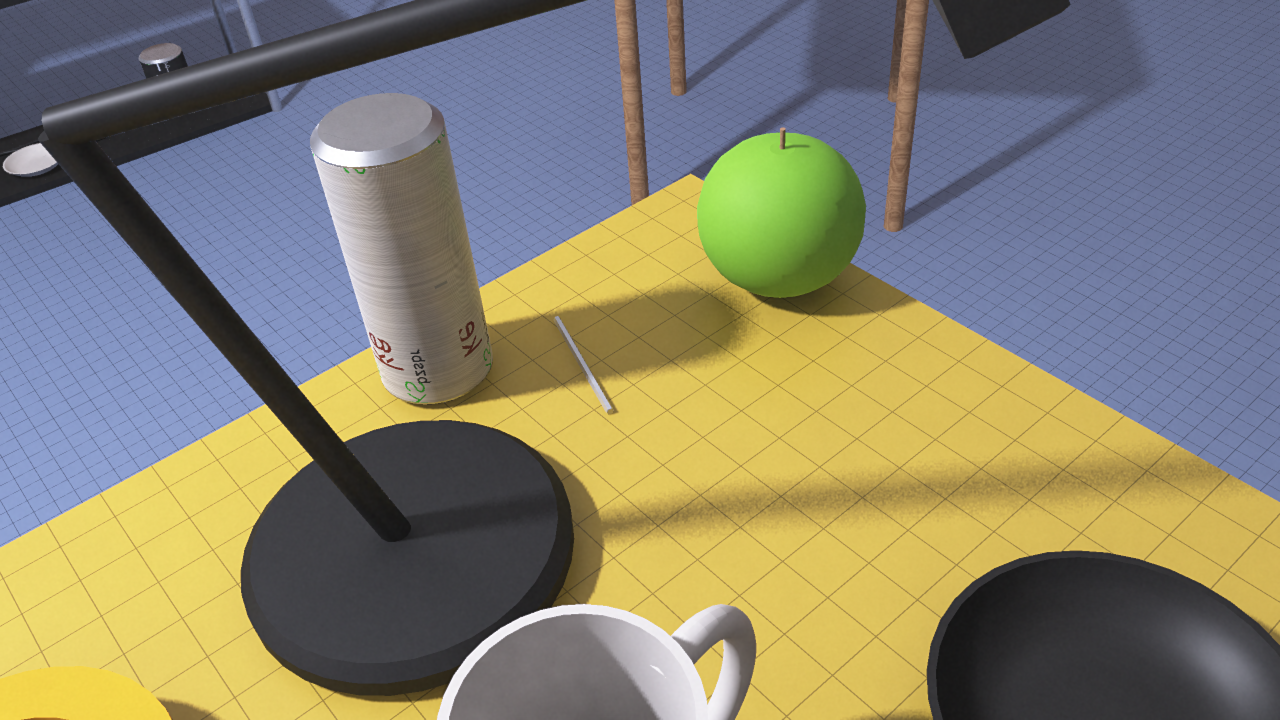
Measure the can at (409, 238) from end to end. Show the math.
True size: about 13.7 cm
Edge pixels: (366, 96), (457, 397)
Size in the image = sqrt((457 - 366)^2 + (397 - 96)^2) = 314 px
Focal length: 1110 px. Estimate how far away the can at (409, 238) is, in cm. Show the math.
Depth = focal length * true size / size in the image = 1110 * 13.7 / 314 = 48.4 cm
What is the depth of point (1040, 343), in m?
1.429
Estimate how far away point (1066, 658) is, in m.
0.386
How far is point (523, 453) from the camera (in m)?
0.456
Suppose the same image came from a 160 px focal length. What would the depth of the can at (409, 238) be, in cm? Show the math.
Depth = focal length * true size / size in the image = 160 * 13.7 / 314 = 7.0 cm
